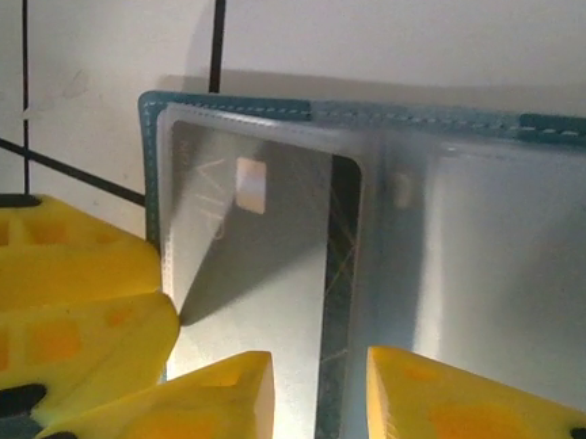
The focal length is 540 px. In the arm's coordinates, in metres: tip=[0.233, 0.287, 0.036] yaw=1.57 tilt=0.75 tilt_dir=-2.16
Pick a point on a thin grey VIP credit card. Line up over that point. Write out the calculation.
Thin grey VIP credit card: pixel (262, 212)
Spot straight below the gripper: (367, 348)
Offset right in the picture ≈ -0.024 m
Offset up in the picture ≈ 0.026 m
Picture right, in the arm's axes = (cos(yaw), sin(yaw)) = (cos(1.57), sin(1.57)) = (0.001, 1.000)
Picture up, in the arm's axes = (-sin(yaw), cos(yaw)) = (-1.000, 0.001)
Move = offset right × picture right + offset up × picture up = -0.024 × (0.001, 1.000) + 0.026 × (-1.000, 0.001) = (-0.026, -0.024) m
New position = tip + move = (0.233, 0.287) + (-0.026, -0.024) = (0.207, 0.263) m
Length of the move = √((-0.026)² + (-0.024)²) = 0.035 m
Lined up to begin with (within 0.02 m)? 0.035 ≥ 0.02, so no
